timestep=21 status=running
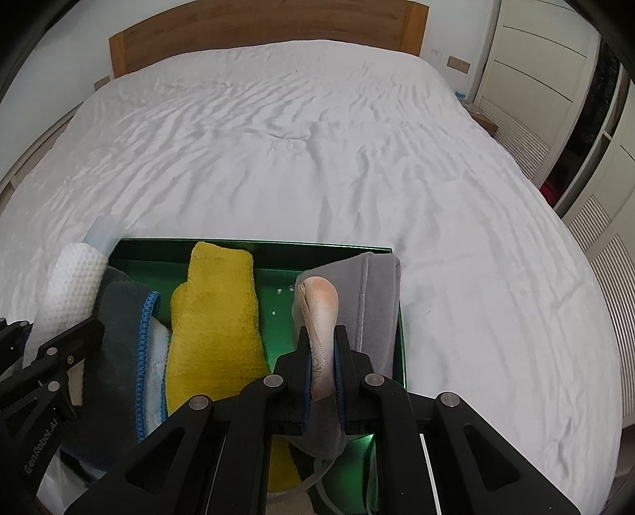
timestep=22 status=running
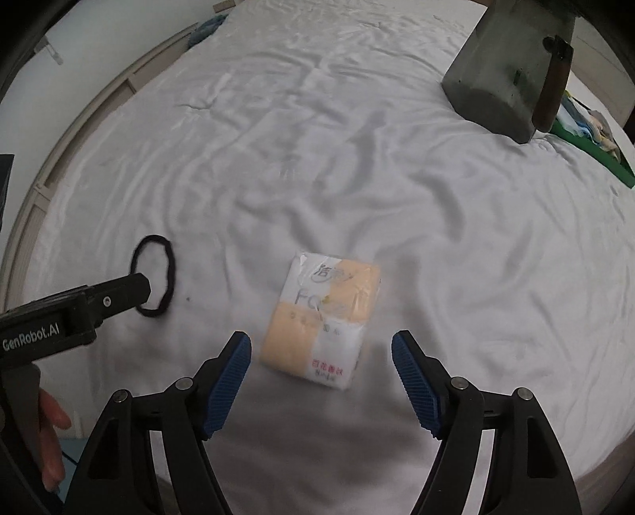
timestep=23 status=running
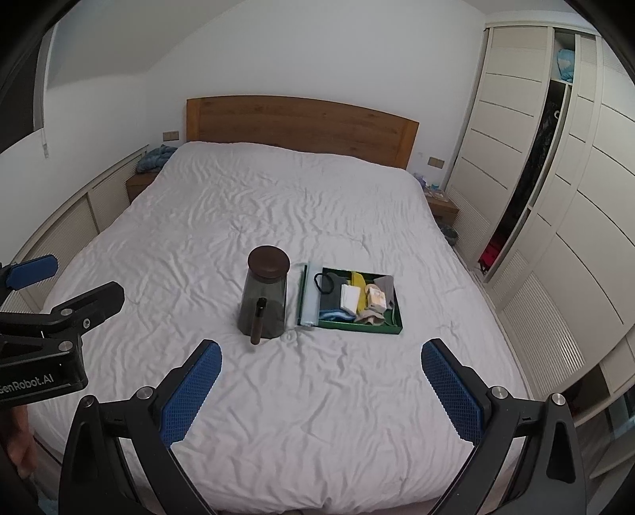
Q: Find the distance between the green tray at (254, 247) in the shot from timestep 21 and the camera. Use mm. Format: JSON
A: {"answer_mm": 171}
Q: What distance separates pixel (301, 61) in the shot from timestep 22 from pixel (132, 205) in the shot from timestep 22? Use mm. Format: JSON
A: {"answer_mm": 293}
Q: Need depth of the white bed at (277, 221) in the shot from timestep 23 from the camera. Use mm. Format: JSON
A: {"answer_mm": 873}
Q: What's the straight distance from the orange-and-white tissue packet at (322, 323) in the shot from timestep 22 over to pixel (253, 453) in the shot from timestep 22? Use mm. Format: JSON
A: {"answer_mm": 98}
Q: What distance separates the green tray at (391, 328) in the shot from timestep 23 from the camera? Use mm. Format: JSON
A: {"answer_mm": 583}
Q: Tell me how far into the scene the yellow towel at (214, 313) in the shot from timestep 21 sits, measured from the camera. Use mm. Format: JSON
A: {"answer_mm": 139}
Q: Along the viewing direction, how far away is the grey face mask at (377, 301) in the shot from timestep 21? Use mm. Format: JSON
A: {"answer_mm": 121}
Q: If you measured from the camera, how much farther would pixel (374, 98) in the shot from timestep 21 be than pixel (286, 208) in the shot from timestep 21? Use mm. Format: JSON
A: {"answer_mm": 231}
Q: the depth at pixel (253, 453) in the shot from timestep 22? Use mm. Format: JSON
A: {"answer_mm": 120}
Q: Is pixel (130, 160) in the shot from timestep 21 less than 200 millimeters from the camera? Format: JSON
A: {"answer": false}
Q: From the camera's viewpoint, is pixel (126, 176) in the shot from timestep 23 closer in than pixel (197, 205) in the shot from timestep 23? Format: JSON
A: {"answer": false}
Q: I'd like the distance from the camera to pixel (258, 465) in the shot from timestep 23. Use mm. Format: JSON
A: {"answer_mm": 341}
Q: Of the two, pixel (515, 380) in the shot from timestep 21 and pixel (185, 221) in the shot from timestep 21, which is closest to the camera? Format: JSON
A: {"answer": "pixel (515, 380) in the shot from timestep 21"}
